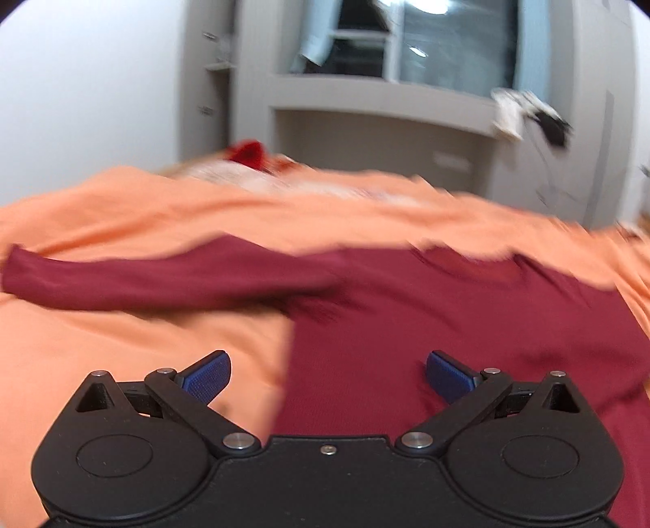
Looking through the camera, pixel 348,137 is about two hundred nine centimetres away.
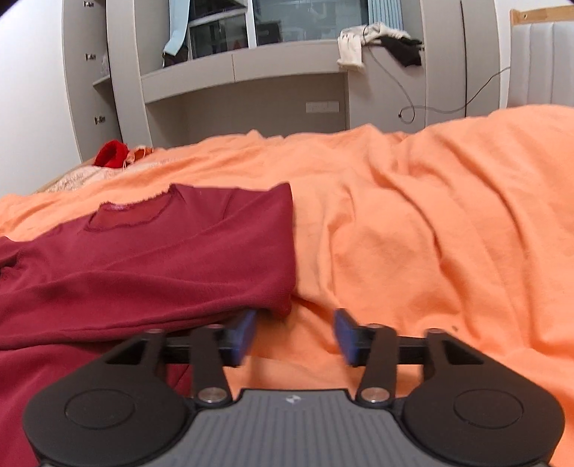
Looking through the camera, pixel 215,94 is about two hundred one centimetres away.
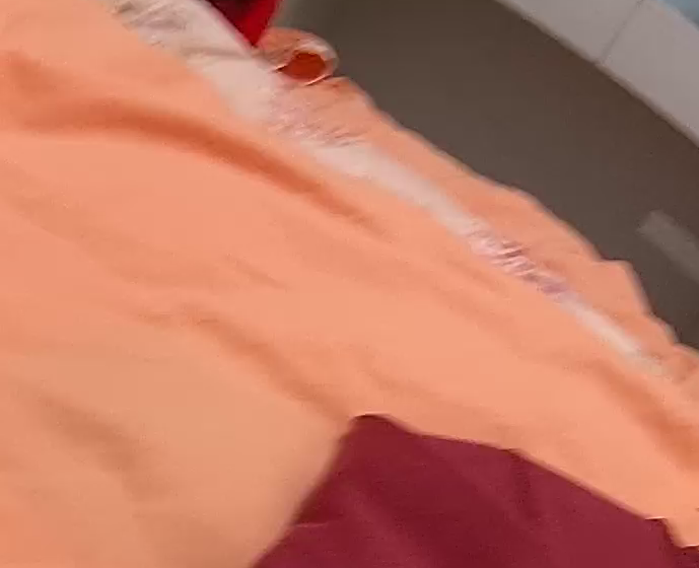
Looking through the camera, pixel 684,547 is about thirty-two centimetres away.
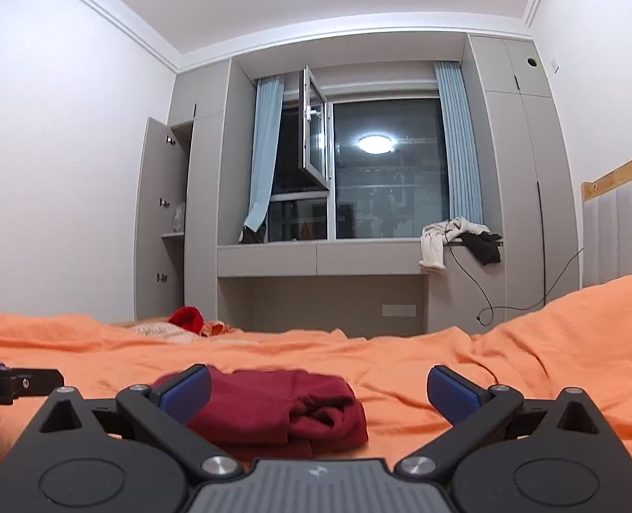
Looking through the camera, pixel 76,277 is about one hundred sixty-seven centimetres away.
